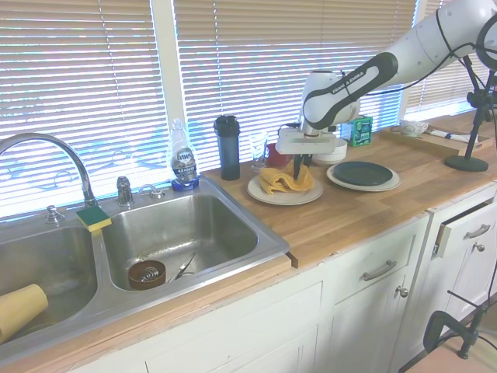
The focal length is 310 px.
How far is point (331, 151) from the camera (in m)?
1.007
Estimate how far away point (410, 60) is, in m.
0.645
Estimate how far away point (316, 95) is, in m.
0.774
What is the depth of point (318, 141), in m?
0.978
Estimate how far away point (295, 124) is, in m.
0.940
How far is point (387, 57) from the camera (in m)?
0.653
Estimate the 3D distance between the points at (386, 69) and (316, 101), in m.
0.173
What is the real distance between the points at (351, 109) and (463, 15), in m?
0.297
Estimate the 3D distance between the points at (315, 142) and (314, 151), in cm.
2.9
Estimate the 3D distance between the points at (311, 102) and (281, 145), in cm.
19.5
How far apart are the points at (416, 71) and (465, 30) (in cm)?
10.3
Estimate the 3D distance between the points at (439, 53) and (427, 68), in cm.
3.8
